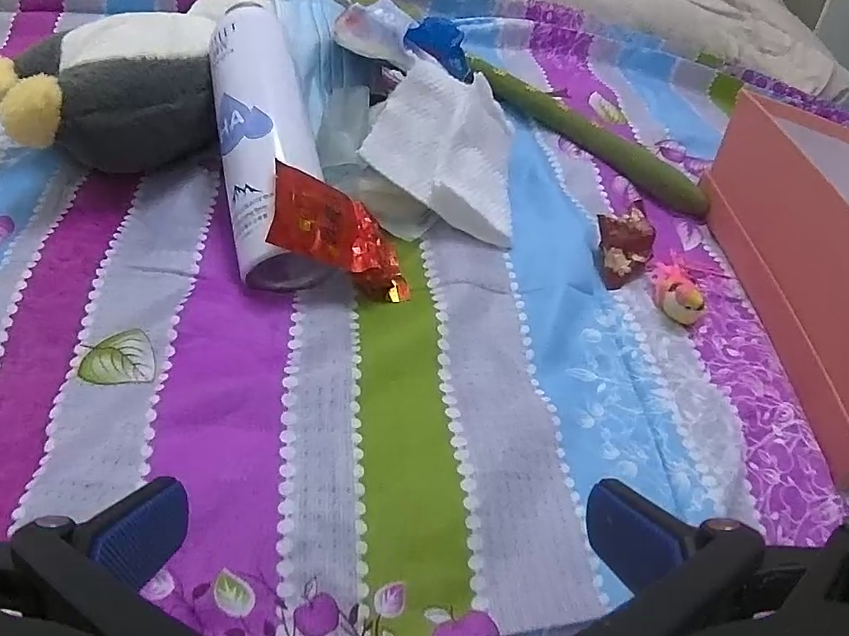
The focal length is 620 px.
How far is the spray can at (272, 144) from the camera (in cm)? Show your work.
True size: about 5.8 cm
Edge pixels: (221, 152), (313, 139)
Apparent size = sqrt((313 - 221)^2 + (152 - 139)^2) = 93 px
Depth = focal length * true size / apparent size = 620 * 5.8 / 93 = 38.7 cm
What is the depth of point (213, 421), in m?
0.295
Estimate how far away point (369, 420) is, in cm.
30.8
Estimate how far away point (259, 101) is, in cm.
36.8
